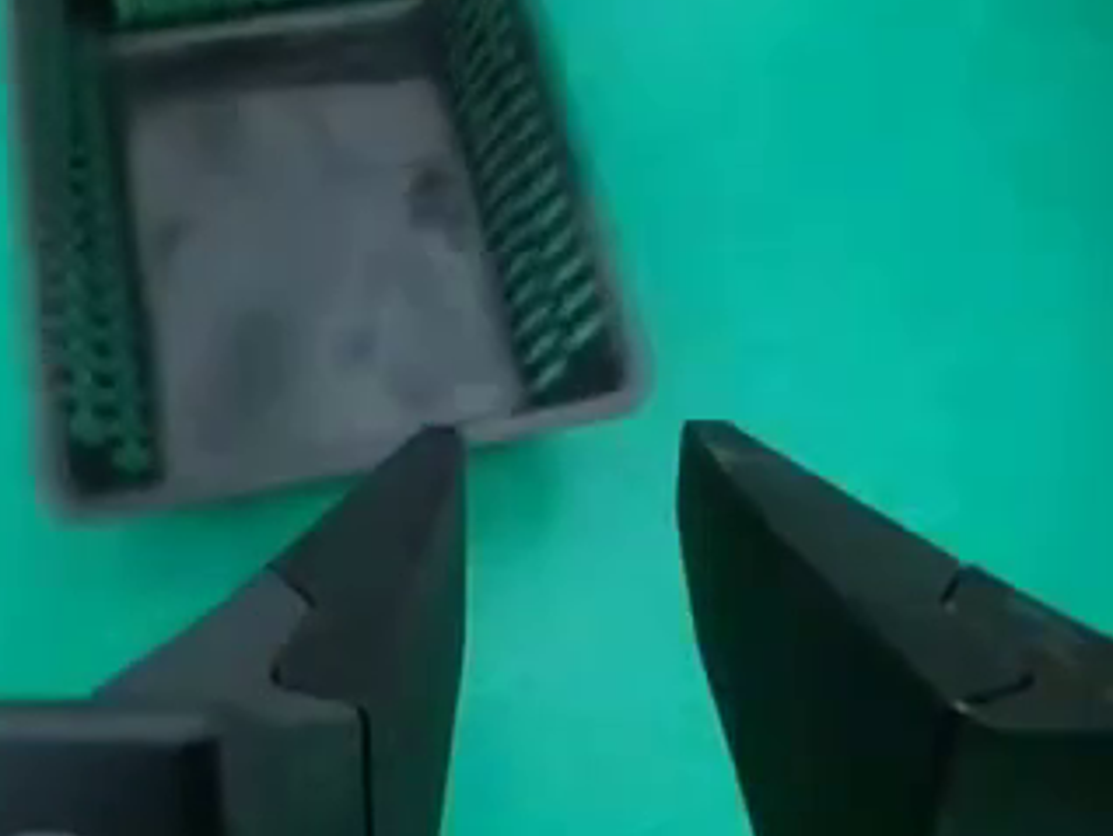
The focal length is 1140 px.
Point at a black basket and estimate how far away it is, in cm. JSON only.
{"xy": [327, 285], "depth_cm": 27.3}
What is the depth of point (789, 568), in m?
0.078
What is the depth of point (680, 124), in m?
0.298
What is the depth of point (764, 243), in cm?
28.4
